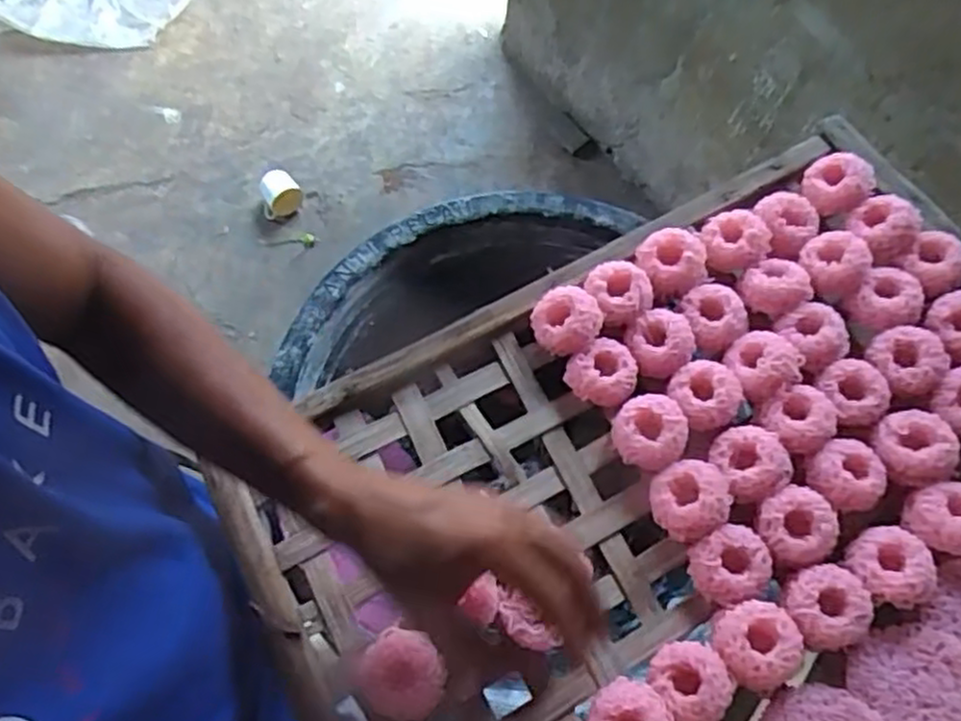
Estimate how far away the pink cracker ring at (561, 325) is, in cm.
55.0
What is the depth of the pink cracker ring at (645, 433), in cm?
52.1
